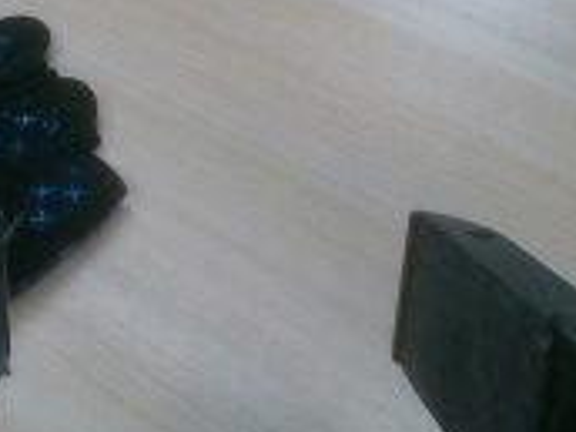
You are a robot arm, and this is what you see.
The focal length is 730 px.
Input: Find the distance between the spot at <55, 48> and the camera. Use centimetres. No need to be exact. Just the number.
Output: 18
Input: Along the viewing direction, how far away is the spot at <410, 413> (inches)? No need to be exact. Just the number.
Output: 5
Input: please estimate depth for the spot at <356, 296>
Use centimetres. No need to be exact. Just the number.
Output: 15
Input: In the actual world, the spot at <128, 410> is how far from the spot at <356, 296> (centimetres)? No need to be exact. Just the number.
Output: 5
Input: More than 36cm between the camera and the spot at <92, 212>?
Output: no
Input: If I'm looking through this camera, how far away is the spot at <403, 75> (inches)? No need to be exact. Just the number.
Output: 7
